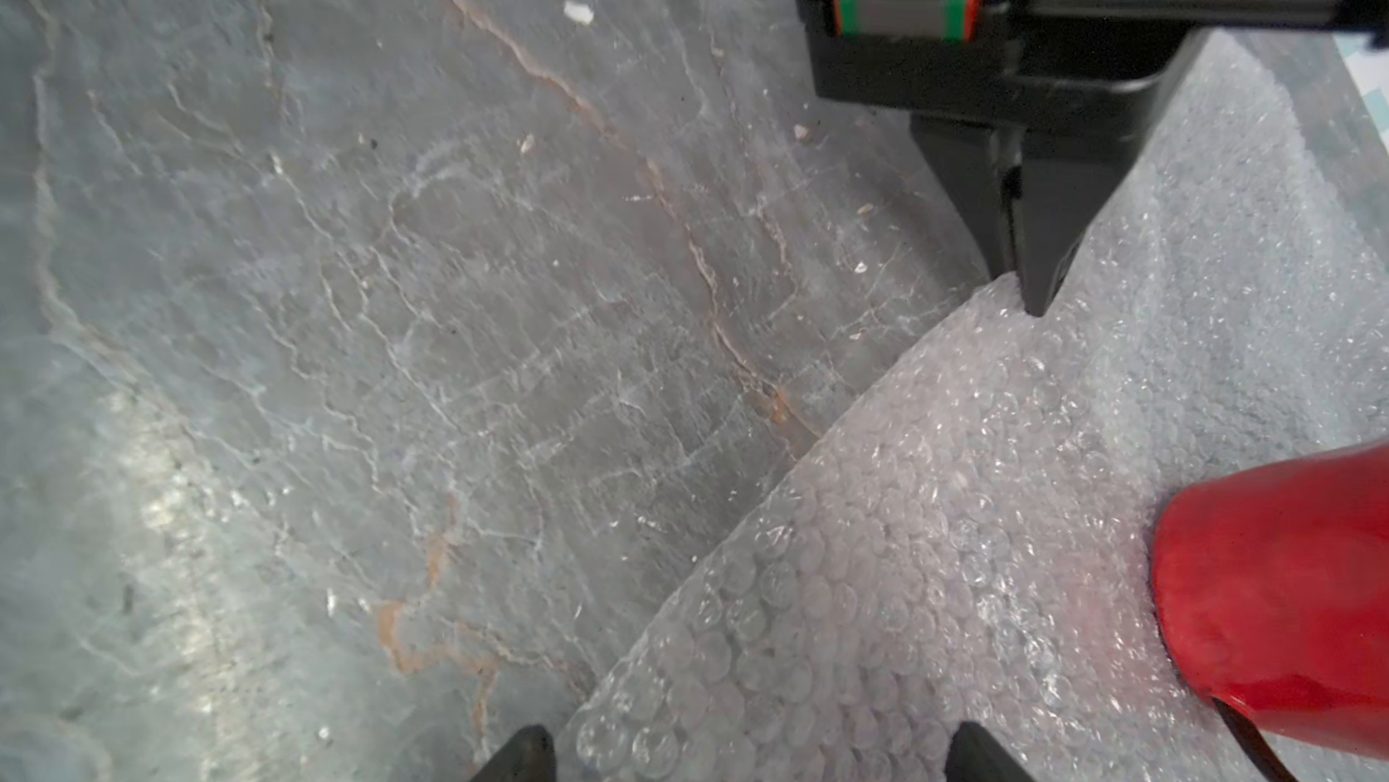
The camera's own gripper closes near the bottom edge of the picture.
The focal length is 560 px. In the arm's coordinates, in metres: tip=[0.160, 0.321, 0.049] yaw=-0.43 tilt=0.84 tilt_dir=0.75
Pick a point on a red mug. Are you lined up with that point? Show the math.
Red mug: pixel (1361, 576)
Spot straight below the gripper: (692, 735)
Error right in the picture ≈ 0.166 m
Error up in the picture ≈ 0.036 m
Picture right, in the arm's axes = (cos(yaw), sin(yaw)) = (cos(-0.43), sin(-0.43)) = (0.909, -0.417)
Picture up, in the arm's axes = (-sin(yaw), cos(yaw)) = (0.417, 0.909)
Move = error right × picture right + error up × picture up = 0.166 × (0.909, -0.417) + 0.036 × (0.417, 0.909) = (0.166, -0.036) m
Goal = tip + move = (0.160, 0.321) + (0.166, -0.036) = (0.326, 0.285) m
Length of the move = √(0.166² + (-0.036)²) = 0.170 m
Lined up (within 0.02 m)? 0.170 ≥ 0.02, so no
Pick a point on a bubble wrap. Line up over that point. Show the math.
Bubble wrap: pixel (924, 593)
Spot straight below the gripper: (692, 735)
Error right in the picture ≈ 0.069 m
Error up in the picture ≈ 0.032 m
Picture right, in the arm's axes = (cos(yaw), sin(yaw)) = (cos(-0.43), sin(-0.43)) = (0.909, -0.417)
Picture up, in the arm's axes = (-sin(yaw), cos(yaw)) = (0.417, 0.909)
Move = error right × picture right + error up × picture up = 0.069 × (0.909, -0.417) + 0.032 × (0.417, 0.909) = (0.076, 0.000) m
Goal = tip + move = (0.160, 0.321) + (0.076, 0.000) = (0.236, 0.321) m
Length of the move = √(0.076² + 0.000²) = 0.076 m
Lined up already (within 0.02 m)? 0.076 ≥ 0.02, so no
